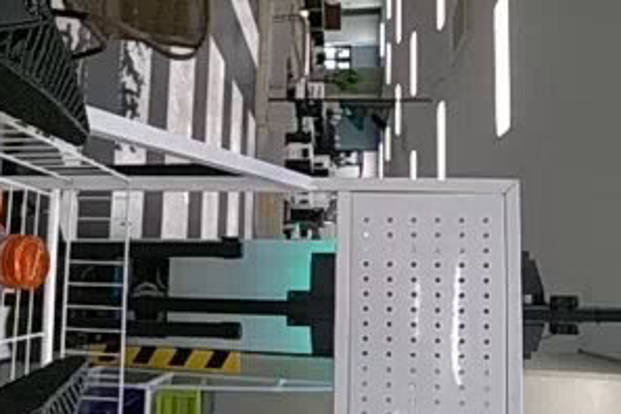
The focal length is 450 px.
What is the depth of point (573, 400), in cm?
190.1
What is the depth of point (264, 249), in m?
2.246
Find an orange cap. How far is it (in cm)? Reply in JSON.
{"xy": [24, 262], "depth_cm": 30.4}
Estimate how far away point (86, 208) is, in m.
2.183
